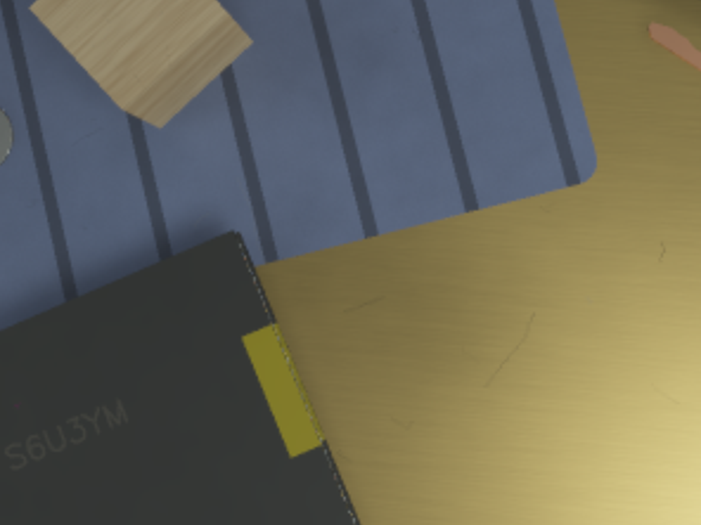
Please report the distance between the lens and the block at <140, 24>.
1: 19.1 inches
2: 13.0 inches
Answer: 2
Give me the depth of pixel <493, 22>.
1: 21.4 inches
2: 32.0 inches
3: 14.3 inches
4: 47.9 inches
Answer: 3
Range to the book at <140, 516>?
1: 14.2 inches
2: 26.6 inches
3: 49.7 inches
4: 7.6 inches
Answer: 1
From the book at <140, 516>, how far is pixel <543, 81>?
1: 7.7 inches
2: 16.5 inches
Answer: 1
